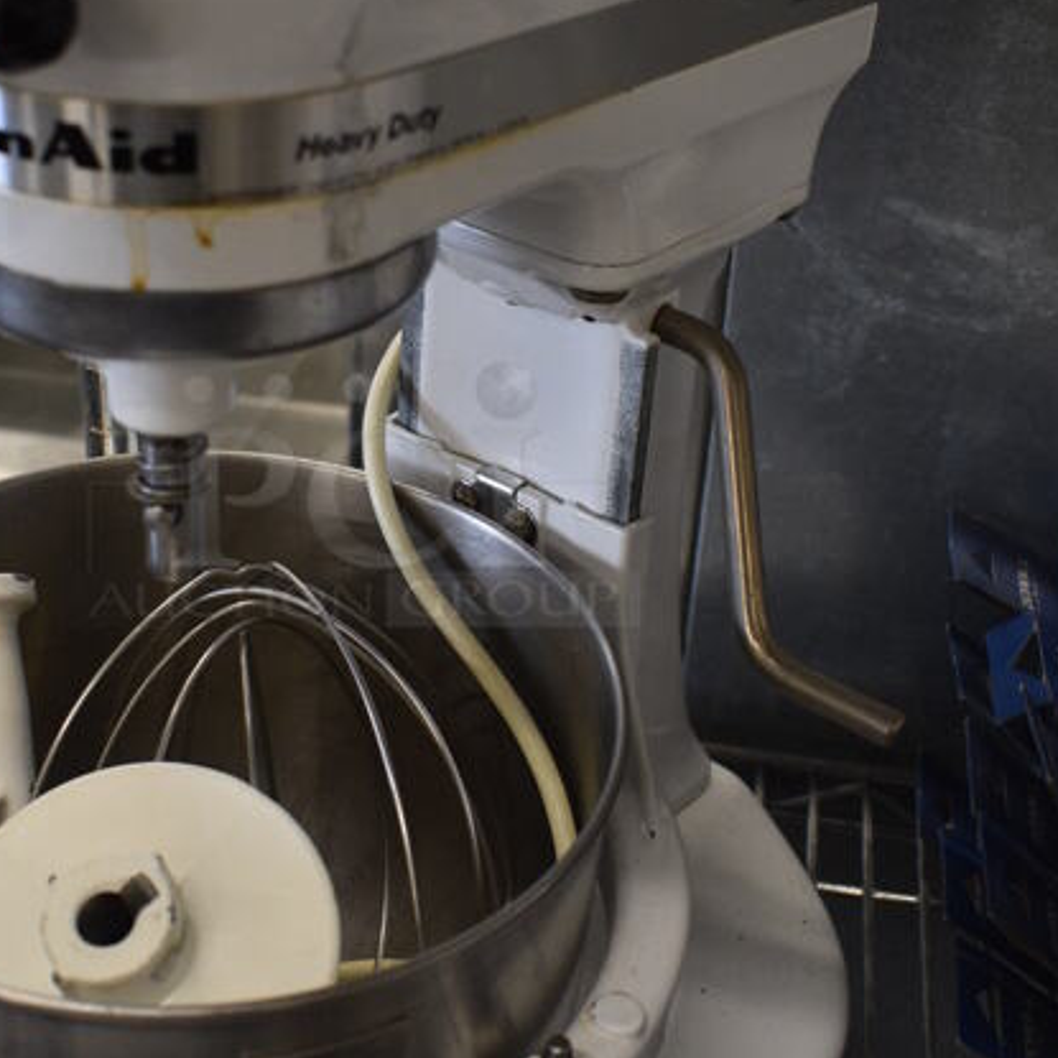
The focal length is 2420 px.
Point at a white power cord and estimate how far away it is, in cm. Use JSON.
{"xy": [449, 615], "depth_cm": 68.7}
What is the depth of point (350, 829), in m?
0.760
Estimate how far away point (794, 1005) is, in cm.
71.0
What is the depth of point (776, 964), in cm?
72.3
